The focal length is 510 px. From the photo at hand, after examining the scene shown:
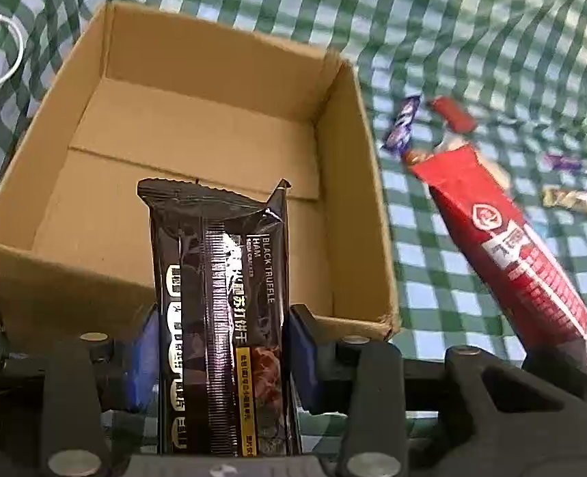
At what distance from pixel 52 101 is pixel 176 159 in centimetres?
15.0

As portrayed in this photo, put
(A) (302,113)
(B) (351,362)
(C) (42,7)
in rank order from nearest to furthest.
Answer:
(B) (351,362)
(C) (42,7)
(A) (302,113)

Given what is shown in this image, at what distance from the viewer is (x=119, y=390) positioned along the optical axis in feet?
0.300

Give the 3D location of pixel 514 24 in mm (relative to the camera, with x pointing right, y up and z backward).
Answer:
(403, 363, -784)

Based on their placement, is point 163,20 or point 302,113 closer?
point 163,20

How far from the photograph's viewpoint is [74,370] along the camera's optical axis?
0.271ft

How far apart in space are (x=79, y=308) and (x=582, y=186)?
2.570 feet

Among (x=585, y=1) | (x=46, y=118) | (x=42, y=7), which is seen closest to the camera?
(x=46, y=118)

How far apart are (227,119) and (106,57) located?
15.4 cm

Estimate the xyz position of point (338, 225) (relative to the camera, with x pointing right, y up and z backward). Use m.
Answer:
(0.041, 0.011, -0.463)

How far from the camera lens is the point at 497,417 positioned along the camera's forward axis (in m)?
0.072

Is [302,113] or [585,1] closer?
[302,113]

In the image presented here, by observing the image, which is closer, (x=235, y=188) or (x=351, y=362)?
(x=351, y=362)

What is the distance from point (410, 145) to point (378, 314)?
15.01 inches

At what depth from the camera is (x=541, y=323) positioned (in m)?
0.159

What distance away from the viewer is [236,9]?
0.727m

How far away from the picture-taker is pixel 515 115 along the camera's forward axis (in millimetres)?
825

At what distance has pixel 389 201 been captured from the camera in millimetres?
593

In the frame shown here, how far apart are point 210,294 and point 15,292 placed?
21.2 centimetres

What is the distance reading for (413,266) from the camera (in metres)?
0.535

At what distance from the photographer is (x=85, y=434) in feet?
0.212

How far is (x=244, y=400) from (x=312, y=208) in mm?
383

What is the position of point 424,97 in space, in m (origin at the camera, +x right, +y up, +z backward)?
(0.210, 0.216, -0.761)
